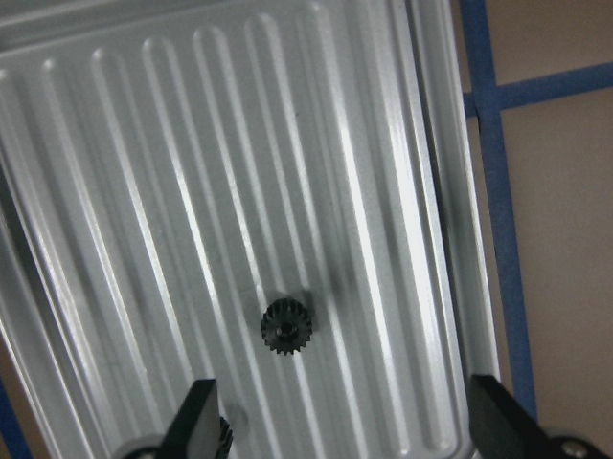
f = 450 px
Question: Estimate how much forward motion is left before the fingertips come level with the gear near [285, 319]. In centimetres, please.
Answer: 3.0 cm.

